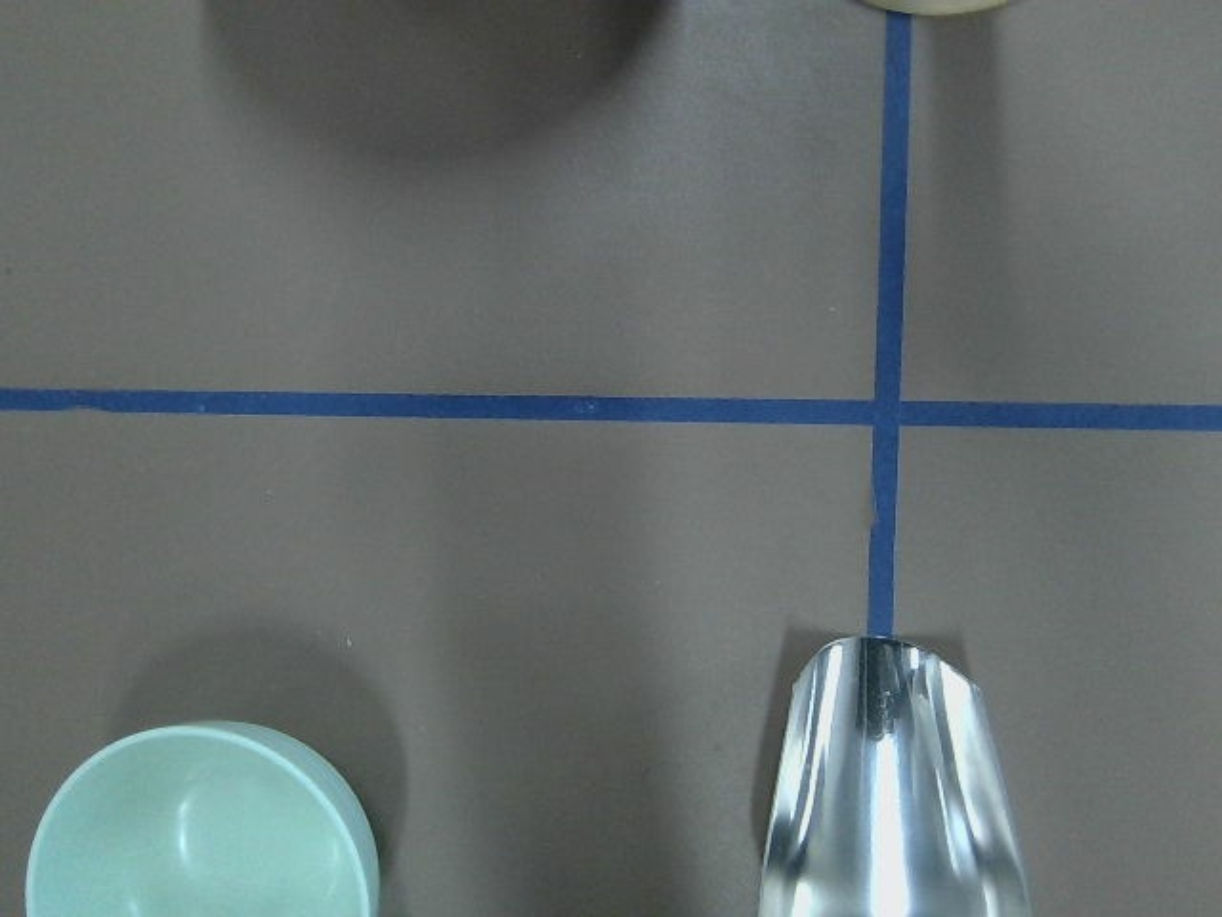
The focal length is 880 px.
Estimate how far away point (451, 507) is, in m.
0.373
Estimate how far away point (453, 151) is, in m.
0.369
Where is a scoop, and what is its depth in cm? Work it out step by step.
Position in the image: (892, 826)
Edges: (778, 776), (1001, 776)
Span in pixels = 1001 - 778 = 223 px
True span ~ 8.5 cm
Distance = focal length * true span / span in pixels = 880 * 8.5 / 223 = 33.5 cm
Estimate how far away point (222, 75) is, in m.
0.378
